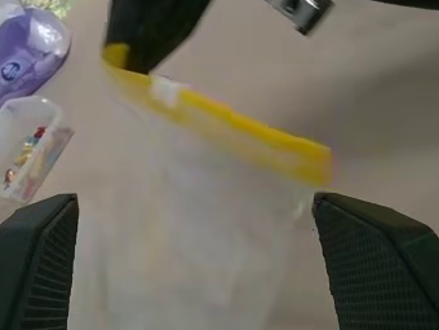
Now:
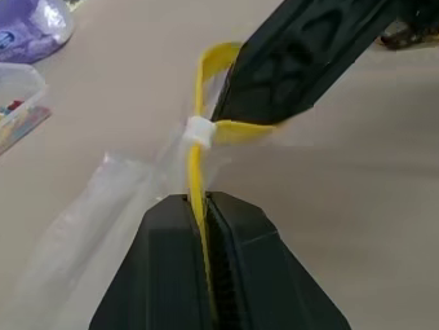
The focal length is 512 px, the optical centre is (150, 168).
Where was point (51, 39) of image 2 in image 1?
[52, 56]
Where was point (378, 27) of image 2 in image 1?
moved
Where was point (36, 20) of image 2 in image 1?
[34, 42]
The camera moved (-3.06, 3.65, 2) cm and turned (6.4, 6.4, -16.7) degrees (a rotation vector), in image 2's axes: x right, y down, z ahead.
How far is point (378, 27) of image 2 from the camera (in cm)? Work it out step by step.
Match in image 1: it moved, so can't triangulate
Estimated depth ≈ 13.8 cm
